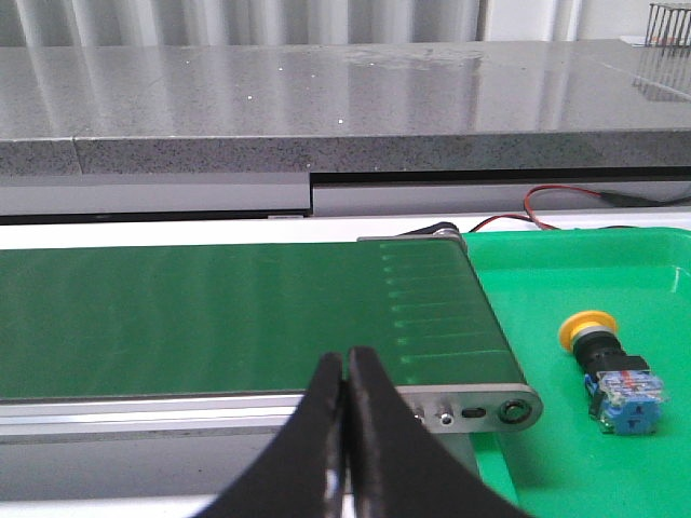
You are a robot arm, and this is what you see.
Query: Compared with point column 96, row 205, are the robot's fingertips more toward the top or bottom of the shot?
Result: bottom
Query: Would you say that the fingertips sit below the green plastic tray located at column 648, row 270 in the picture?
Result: yes
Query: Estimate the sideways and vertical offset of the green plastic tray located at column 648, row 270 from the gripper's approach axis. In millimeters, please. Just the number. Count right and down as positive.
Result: (263, 113)
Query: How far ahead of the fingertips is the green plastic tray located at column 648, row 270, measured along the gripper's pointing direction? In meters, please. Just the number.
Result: 0.337
